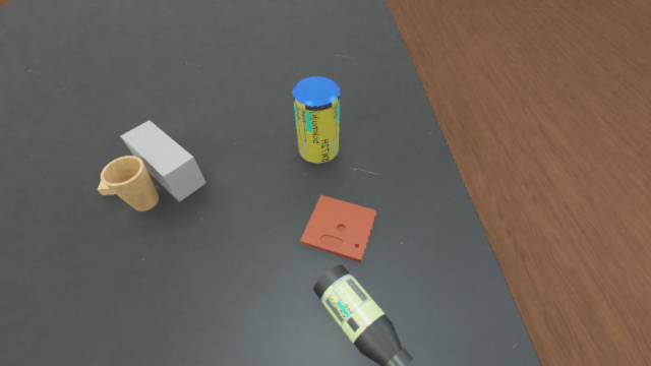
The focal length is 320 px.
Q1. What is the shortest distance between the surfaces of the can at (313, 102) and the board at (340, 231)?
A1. roughly 6.6 centimeters

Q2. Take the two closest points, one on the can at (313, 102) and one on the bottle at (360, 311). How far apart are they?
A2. roughly 18.8 centimeters

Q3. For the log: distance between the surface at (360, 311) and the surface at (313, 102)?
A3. roughly 26.4 centimeters

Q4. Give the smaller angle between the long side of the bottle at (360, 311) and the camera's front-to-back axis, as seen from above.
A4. roughly 36°

